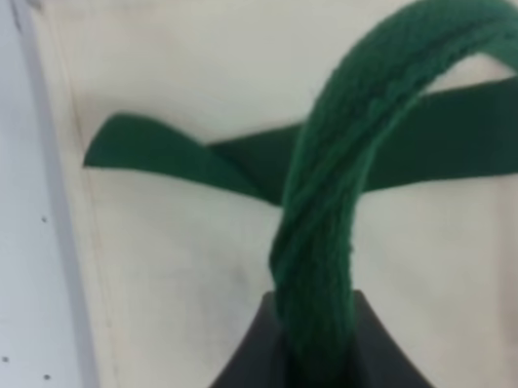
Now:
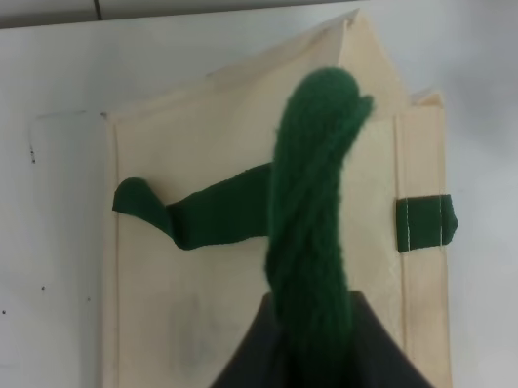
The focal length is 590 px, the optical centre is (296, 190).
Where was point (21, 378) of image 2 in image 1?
[22, 335]
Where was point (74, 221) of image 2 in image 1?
[86, 118]
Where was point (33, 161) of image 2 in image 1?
[21, 18]
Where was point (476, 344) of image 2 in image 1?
out of view
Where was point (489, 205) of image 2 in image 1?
out of view
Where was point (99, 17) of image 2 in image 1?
out of view
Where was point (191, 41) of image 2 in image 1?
out of view
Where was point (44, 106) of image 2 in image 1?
out of view
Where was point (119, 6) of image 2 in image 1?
out of view
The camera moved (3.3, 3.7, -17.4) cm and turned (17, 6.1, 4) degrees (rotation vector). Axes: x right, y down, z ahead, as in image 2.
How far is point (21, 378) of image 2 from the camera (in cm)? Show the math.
Same point in image 1: (22, 335)
Lens distortion: small
With the camera's turn undone = (22, 335) rotated by (-17, -6.1, -4) degrees = (-85, 586)
Shift in y = 586 - 378 = 208 px
Pixels from centre = 586 - 190 = 396 px
Depth = (focal length · move down - pixels from centre · move ahead) / shift = (590 · 3.7 - 396 · (-17.4)) / 208 = (2183 - (-6890.4)) / 208 = 9073.4 / 208 = 43.6 cm
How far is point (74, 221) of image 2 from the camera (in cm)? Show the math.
Same point in image 1: (86, 118)
Lens distortion: small
With the camera's turn undone = (86, 118) rotated by (-17, -6.1, -4) degrees = (10, 313)
Shift in y = 313 - 221 = 92 px
Pixels from centre = 313 - 190 = 123 px
Depth = (focal length · move down - pixels from centre · move ahead) / shift = (590 · 3.7 - 123 · (-17.4)) / 92 = (2183 - (-2140.2)) / 92 = 4323.2 / 92 = 47.0 cm
